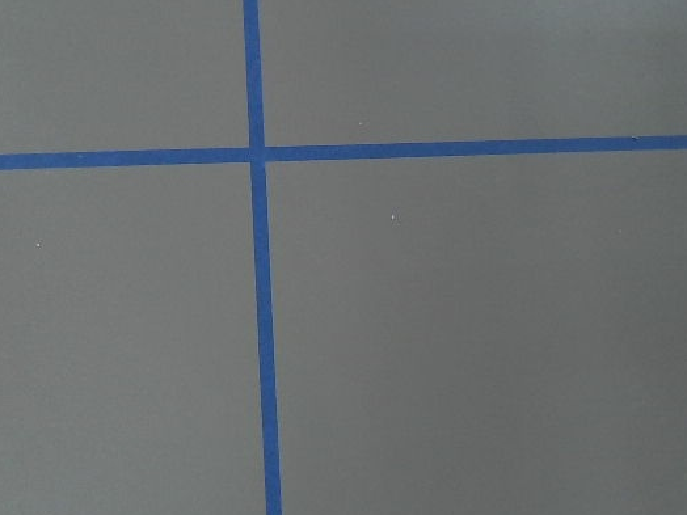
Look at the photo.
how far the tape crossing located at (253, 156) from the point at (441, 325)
Just about 17.2 centimeters.

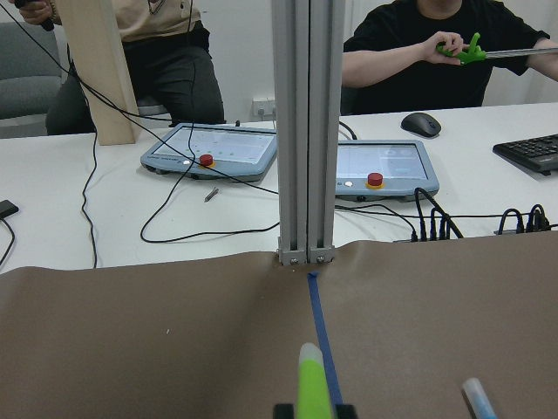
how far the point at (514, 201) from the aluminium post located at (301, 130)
Just about 59.2 centimeters.

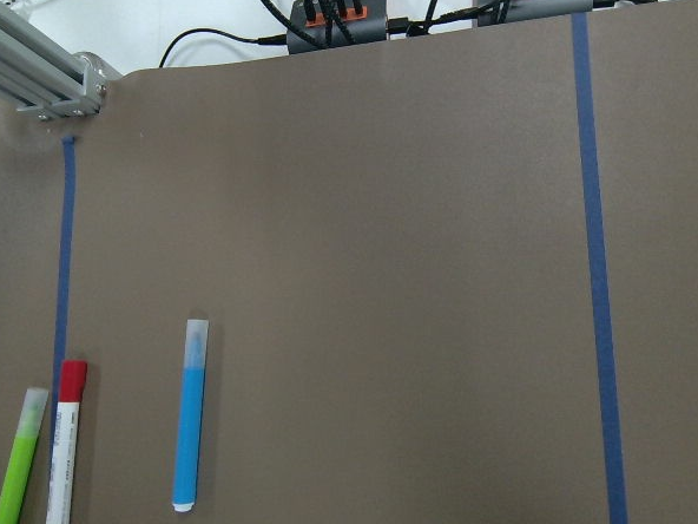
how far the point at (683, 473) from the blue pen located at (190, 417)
Just about 31.8 centimeters.

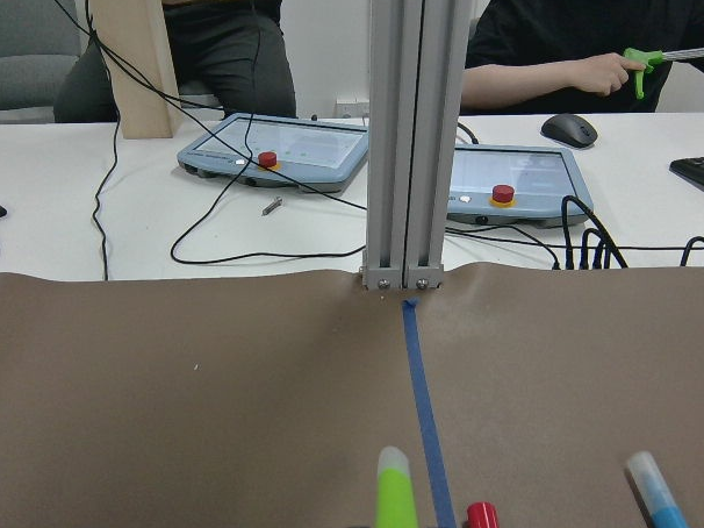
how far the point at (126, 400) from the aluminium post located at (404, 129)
Just about 26.9 centimeters.

